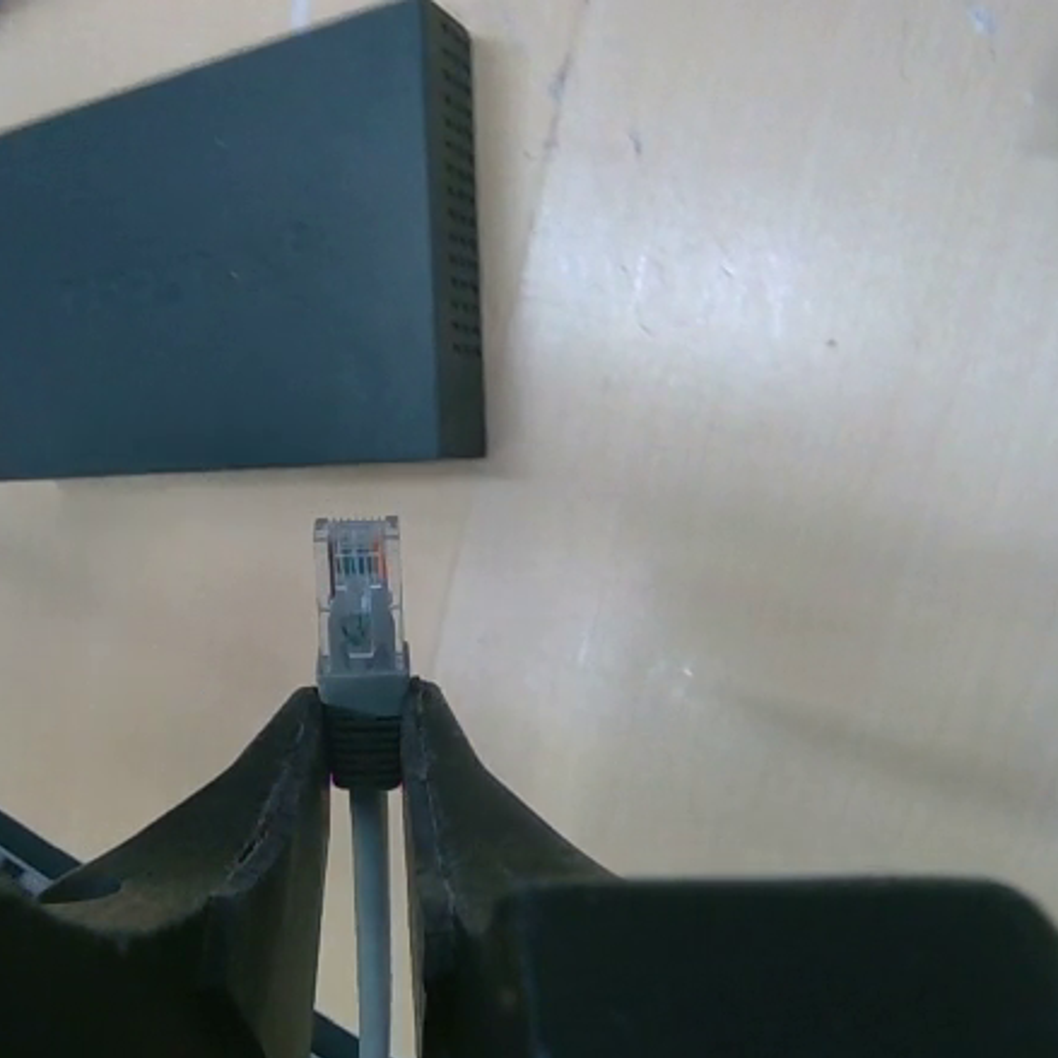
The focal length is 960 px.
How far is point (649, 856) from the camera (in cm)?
22.6
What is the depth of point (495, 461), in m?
0.232
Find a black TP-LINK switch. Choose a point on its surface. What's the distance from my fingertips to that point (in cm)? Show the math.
Where the fingertips would meet: at (369, 708), depth ≈ 14.9 cm
Black TP-LINK switch: at (222, 254), depth ≈ 23.4 cm
Ahead = object depth − fingertip depth = 23.4 − 14.9 = 8.5 cm
Right of the fingertips ≈ -3.9 cm
Down from the fingertips ≈ -10.1 cm
Total distance = √(ahead² + right² + down²) = √(8.5² + (-3.9)² + (-10.1)²) = 13.8 cm
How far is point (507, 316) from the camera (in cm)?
22.6
